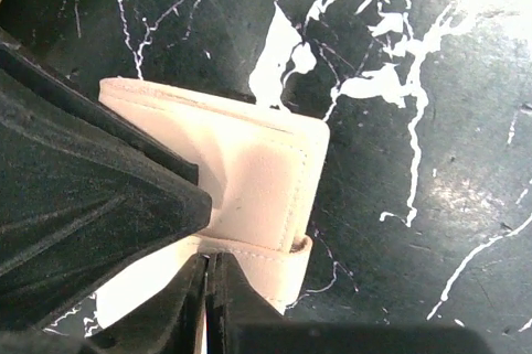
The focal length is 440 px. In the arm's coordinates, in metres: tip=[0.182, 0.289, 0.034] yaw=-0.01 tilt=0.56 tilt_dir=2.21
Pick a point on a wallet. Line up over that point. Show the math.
Wallet: at (258, 157)
Spot straight below the gripper: (228, 233)
Offset right in the picture ≈ 0.015 m
Offset up in the picture ≈ 0.038 m
Picture right, in the arm's axes = (cos(yaw), sin(yaw)) = (cos(-0.01), sin(-0.01)) = (1.000, -0.010)
Picture up, in the arm's axes = (-sin(yaw), cos(yaw)) = (0.010, 1.000)
Move = offset right * picture right + offset up * picture up = 0.015 * (1.000, -0.010) + 0.038 * (0.010, 1.000) = (0.015, 0.038) m
New position = tip + move = (0.182, 0.289) + (0.015, 0.038) = (0.197, 0.327) m
Length of the move = sqrt(0.015^2 + 0.038^2) = 0.041 m
Lined up to begin with (within 0.02 m)? 0.041 >= 0.02, so no
